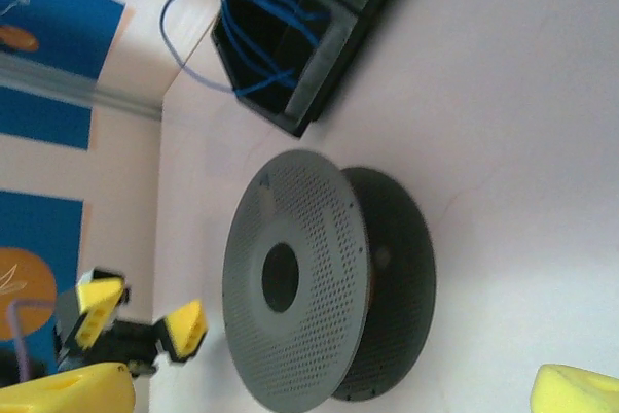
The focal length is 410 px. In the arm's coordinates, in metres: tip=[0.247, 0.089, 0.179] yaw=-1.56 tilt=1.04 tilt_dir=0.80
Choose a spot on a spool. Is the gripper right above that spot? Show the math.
Spool: pixel (330, 274)
Spot straight below the gripper: (596, 347)
Gap right in the image ≈ -0.129 m
Gap up in the image ≈ 0.042 m
Image right, in the arm's axes = (cos(yaw), sin(yaw)) = (cos(-1.56), sin(-1.56)) = (0.011, -1.000)
Image up, in the arm's axes = (-sin(yaw), cos(yaw)) = (1.000, 0.011)
Move = gap right × image right + gap up × image up = -0.129 × (0.011, -1.000) + 0.042 × (1.000, 0.011) = (0.041, 0.129) m
New position = tip + move = (0.247, 0.089) + (0.041, 0.129) = (0.288, 0.218) m
Distance to move = √(0.041² + 0.129²) = 0.135 m
Lined up (within 0.02 m)? 0.135 ≥ 0.02, so no
